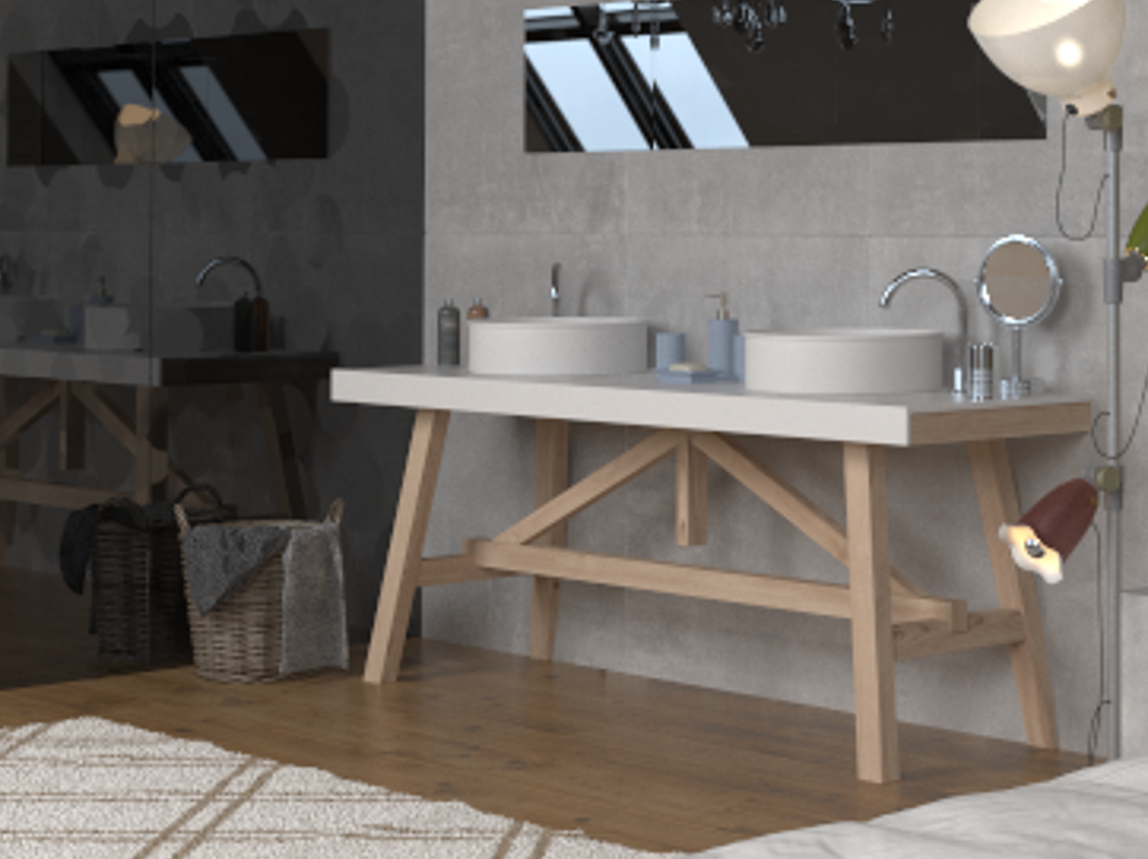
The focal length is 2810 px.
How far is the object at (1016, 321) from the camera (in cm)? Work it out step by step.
Edge pixels: (987, 248), (1028, 390)
True size ~ 31.6 cm
Size in pixels = sqrt((1028 - 987)**2 + (390 - 248)**2) = 148 px
Depth = focal length * true size / size in pixels = 2810 * 31.6 / 148 = 600.0 cm
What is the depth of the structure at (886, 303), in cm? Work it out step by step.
Edge pixels: (882, 293), (967, 394)
True size ~ 29.0 cm
Size in pixels = sqrt((967 - 882)**2 + (394 - 293)**2) = 132 px
Depth = focal length * true size / size in pixels = 2810 * 29.0 / 132 = 617.3 cm
